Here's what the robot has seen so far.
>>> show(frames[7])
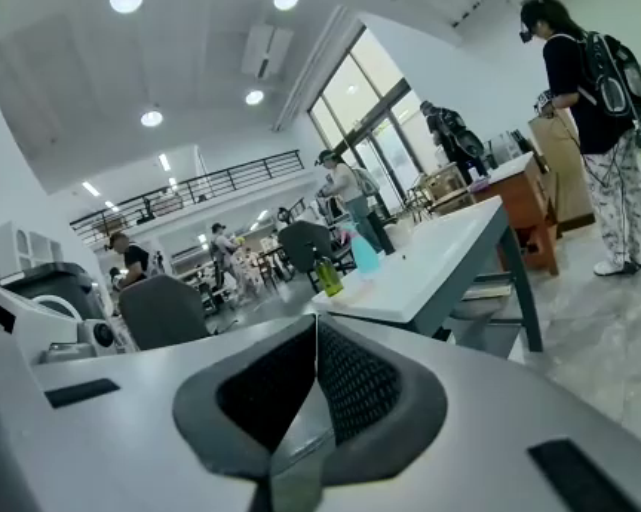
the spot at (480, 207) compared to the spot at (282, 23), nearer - The spot at (480, 207).
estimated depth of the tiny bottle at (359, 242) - 0.78 m.
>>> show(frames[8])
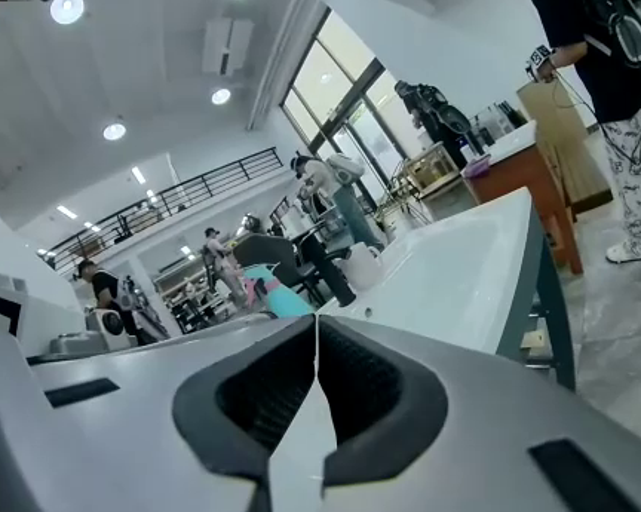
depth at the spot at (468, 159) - 1.02 m.
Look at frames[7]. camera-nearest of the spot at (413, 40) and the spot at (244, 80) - The spot at (413, 40).
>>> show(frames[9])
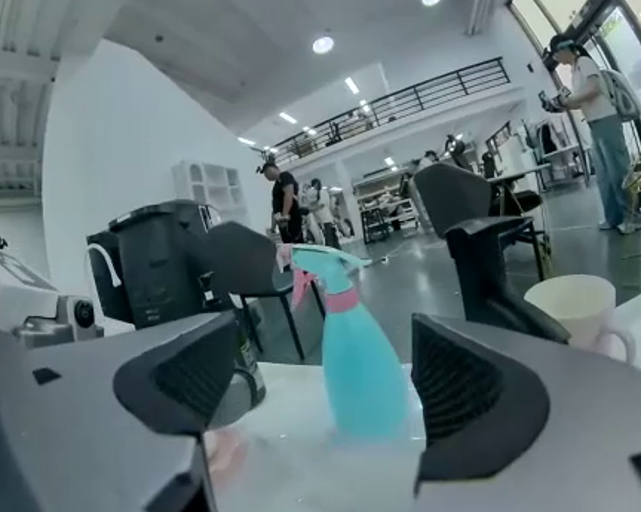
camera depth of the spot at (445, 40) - 3.84 m.
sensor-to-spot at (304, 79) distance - 5.45 m.
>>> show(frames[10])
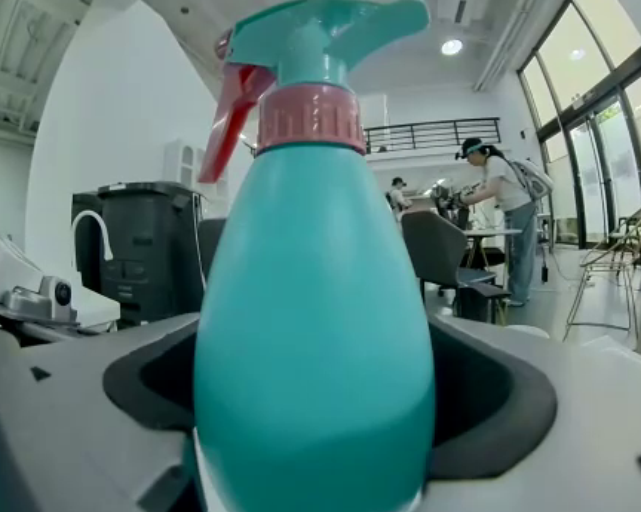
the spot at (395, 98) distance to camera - 5.43 m.
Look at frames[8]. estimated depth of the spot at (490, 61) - 1.88 m.
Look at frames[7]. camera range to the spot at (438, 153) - 2.99 m.
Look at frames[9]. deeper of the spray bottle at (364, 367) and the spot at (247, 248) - The spot at (247, 248).
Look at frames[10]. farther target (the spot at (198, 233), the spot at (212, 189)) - The spot at (212, 189).
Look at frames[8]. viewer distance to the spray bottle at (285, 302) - 0.45 m.
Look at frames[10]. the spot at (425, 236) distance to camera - 1.16 m.
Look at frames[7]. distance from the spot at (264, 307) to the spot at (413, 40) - 5.35 m.
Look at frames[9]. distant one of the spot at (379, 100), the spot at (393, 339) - The spot at (379, 100).
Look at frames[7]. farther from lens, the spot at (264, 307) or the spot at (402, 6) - The spot at (264, 307).
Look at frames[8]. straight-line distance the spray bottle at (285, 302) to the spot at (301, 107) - 6.40 m.
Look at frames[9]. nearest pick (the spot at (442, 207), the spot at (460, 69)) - The spot at (442, 207).
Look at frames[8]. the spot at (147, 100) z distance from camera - 4.04 m.
